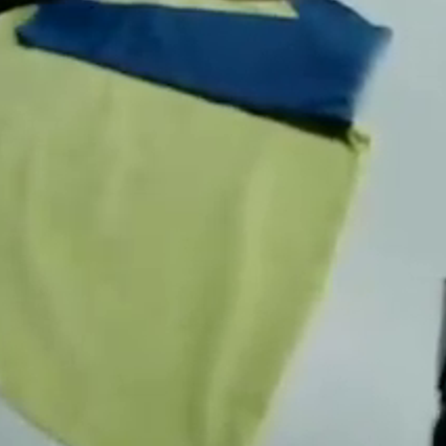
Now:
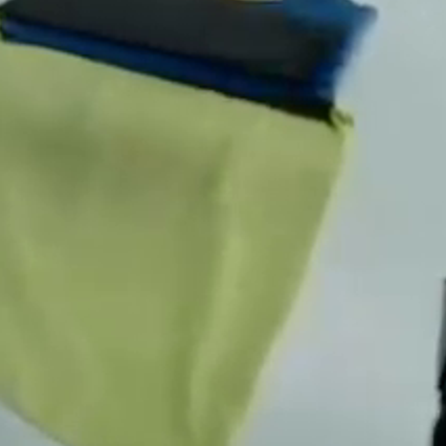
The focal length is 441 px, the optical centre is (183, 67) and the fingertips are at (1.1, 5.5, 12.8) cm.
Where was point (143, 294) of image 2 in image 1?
[157, 303]
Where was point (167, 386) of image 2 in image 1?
[180, 396]
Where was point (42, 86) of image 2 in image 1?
[58, 93]
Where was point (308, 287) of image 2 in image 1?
[323, 301]
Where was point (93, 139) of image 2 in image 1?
[108, 147]
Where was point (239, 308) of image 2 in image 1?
[255, 321]
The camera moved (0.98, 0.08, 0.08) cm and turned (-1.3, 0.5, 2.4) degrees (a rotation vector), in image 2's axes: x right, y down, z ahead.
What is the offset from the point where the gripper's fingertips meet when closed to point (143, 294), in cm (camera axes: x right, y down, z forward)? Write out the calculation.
Same point in image 1: (157, 303)
Lens distortion: too large to triangulate
Estimated depth ≈ 18.8 cm
Right of the camera ≈ -1.9 cm
Down from the camera ≈ 10.7 cm
From the fingertips = (right, down, depth) − fingertips = (-1.9, 10.7, 18.8) − (1.1, 5.5, 12.8) = (-3.0, 5.2, 6.0) cm
Would the fingertips close on that exact spot? no
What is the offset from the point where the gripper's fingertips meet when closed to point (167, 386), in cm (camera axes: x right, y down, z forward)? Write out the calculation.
Same point in image 1: (180, 396)
Lens distortion: too large to triangulate
Estimated depth ≈ 15.3 cm
Right of the camera ≈ -0.7 cm
Down from the camera ≈ 13.7 cm
From the fingertips = (right, down, depth) − fingertips = (-0.7, 13.7, 15.3) − (1.1, 5.5, 12.8) = (-1.8, 8.2, 2.5) cm
Would the fingertips close on that exact spot? no
